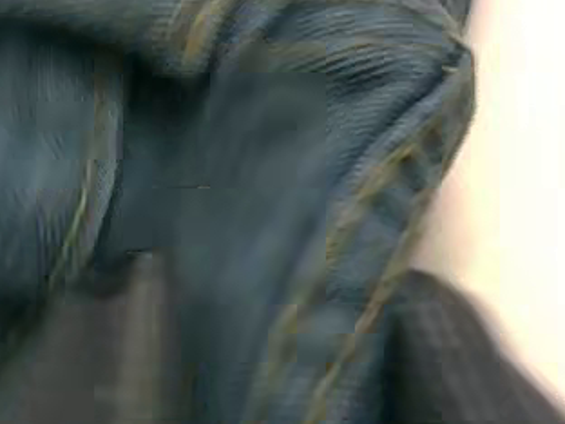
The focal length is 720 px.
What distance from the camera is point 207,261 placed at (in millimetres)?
88

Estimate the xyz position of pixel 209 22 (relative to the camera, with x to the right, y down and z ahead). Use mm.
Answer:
(-10, -24, 93)

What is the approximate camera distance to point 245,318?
8.2 cm

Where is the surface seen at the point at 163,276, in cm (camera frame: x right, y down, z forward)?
(-1.4, 0.8, 8.3)

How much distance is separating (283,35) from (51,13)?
0.097 feet

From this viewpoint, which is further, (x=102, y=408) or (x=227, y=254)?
(x=227, y=254)

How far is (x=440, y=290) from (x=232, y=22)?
0.141ft

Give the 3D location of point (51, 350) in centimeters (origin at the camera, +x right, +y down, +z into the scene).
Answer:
(-2.3, 1.4, 6.9)

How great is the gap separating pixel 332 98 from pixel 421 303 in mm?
28

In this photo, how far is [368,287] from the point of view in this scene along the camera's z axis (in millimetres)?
82

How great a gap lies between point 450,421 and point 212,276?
0.108ft

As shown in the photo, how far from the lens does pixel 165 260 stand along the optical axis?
0.289 feet

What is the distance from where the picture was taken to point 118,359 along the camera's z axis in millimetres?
67

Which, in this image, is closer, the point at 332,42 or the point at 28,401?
the point at 28,401

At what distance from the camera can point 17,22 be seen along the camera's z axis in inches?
3.58

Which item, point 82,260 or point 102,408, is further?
point 82,260

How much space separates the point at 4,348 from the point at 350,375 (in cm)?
4.3

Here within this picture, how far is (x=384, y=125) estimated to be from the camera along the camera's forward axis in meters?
0.092

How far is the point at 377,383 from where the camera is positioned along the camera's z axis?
3.17 inches

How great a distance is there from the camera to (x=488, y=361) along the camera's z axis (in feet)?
0.243
